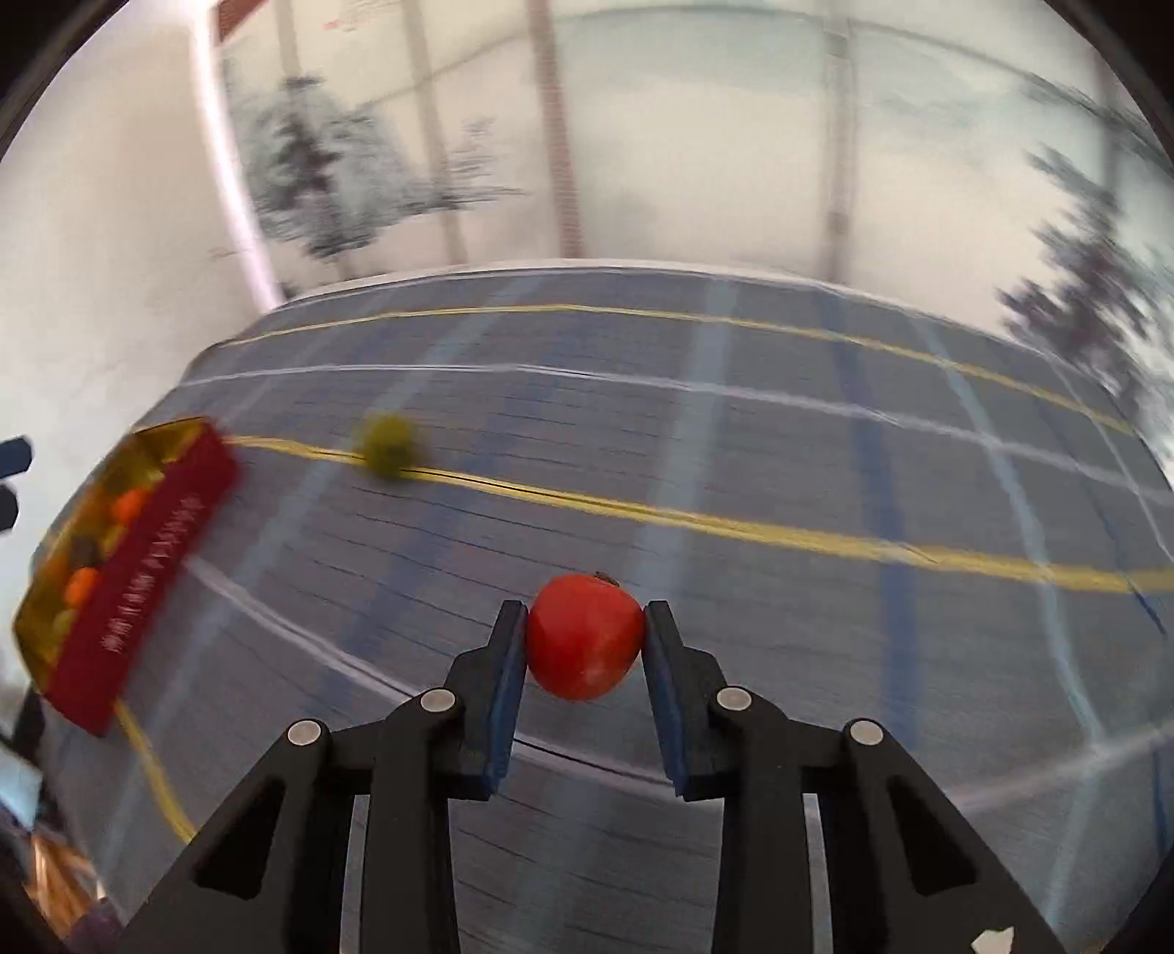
At what distance from the camera does the green fruit at 389,448 appear (millimeters)? No need to be exact. Number only.
=> 223
Judging by the image, how wide do you think the red tomato at 585,627 is (millimeters)? No need to be exact. Number only.
=> 28
How far away from the viewer does the red tomato at 585,627 sit (millimeters)? No need to be exact. Number only.
=> 103
